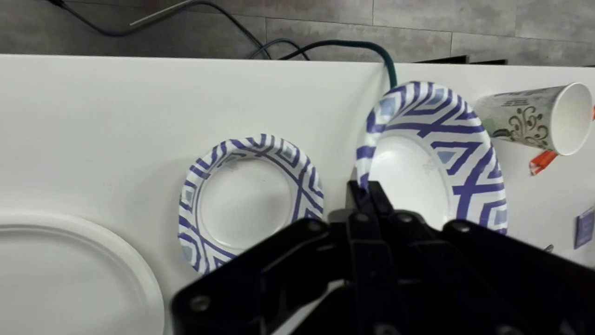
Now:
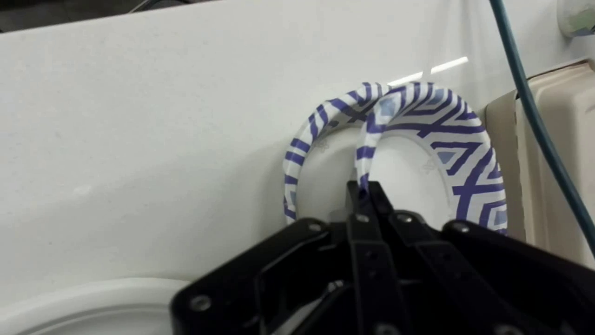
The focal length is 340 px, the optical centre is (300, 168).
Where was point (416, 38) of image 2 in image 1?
[331, 109]
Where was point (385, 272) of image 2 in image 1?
on the gripper
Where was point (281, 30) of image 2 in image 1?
[220, 85]
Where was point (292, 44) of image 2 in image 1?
[226, 95]
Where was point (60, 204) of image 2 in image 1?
[42, 160]
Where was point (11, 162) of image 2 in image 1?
[20, 129]
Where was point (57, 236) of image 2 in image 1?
[34, 178]
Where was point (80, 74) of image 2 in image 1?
[76, 87]
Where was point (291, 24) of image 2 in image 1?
[229, 82]
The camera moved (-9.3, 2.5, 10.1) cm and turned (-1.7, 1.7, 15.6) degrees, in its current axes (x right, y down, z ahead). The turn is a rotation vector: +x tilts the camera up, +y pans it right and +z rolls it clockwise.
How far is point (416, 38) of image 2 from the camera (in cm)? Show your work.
In image 1: (331, 109)
Lens distortion: small
With the camera's turn undone = (331, 109) rotated by (1.7, -1.7, -15.6) degrees = (303, 94)
Parallax in x = 303 − 416 = -113 px
Pixels from centre = 303 − 300 = 3 px
Depth = (focal length × move right − pixels from centre × move ahead) ÷ parallax = (340 × (-9.3) − 3 × 10.1) ÷ (-113) = (-3162 − 30.3) ÷ (-113) = -3192.3 ÷ (-113) = 28.3 cm
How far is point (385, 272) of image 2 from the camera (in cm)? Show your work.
In image 1: it moves with the camera, so can't triangulate
Estimated depth ≈ 9.0 cm
